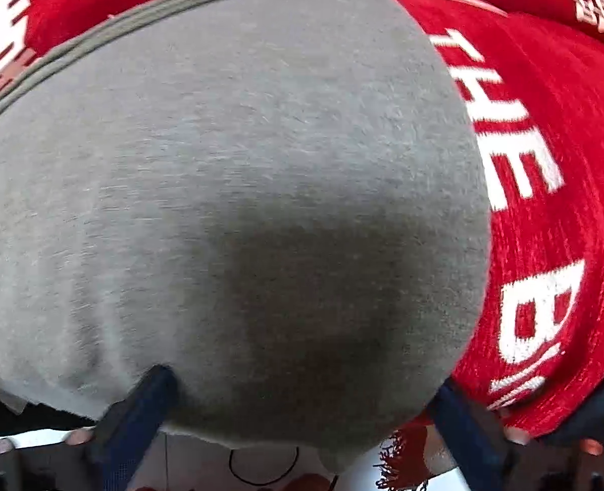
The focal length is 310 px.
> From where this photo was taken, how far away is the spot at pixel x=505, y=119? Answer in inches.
3.9 inches
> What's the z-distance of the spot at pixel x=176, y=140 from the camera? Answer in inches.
4.2 inches
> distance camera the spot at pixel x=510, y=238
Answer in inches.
3.5 inches
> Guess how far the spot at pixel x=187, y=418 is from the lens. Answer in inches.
3.9 inches
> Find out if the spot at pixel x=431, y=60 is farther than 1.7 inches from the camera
yep
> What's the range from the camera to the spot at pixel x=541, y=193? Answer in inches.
3.5 inches
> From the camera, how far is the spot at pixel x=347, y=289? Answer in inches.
3.6 inches
